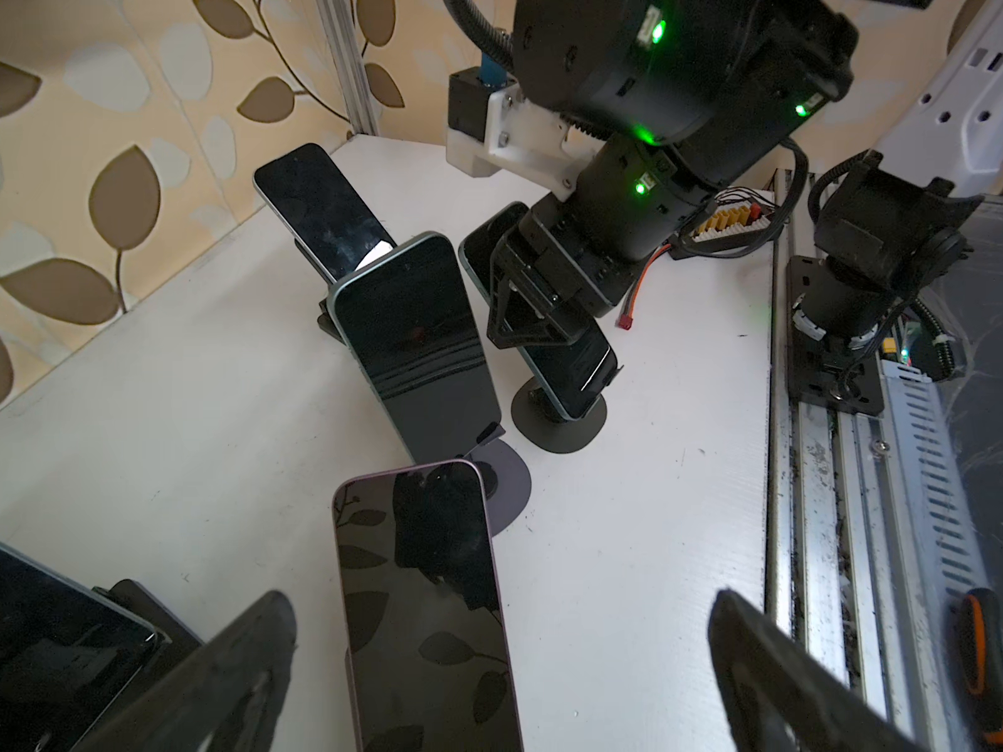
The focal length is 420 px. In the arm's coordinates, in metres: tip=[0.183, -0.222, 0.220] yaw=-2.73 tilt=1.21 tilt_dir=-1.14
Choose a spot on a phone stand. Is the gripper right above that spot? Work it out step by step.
Phone stand: pixel (560, 434)
Spot straight below the gripper: (528, 715)
Offset right in the picture ≈ 0.036 m
Offset up in the picture ≈ 0.180 m
Picture right, in the arm's axes = (cos(yaw), sin(yaw)) = (cos(-2.73), sin(-2.73)) = (-0.916, -0.400)
Picture up, in the arm's axes = (-sin(yaw), cos(yaw)) = (0.400, -0.916)
Move = offset right × picture right + offset up × picture up = 0.036 × (-0.916, -0.400) + 0.180 × (0.400, -0.916) = (0.039, -0.179) m
New position = tip + move = (0.183, -0.222) + (0.039, -0.179) = (0.222, -0.401) m
Length of the move = √(0.039² + (-0.179)²) = 0.183 m
Lined up (within 0.02 m)? 0.183 ≥ 0.02, so no
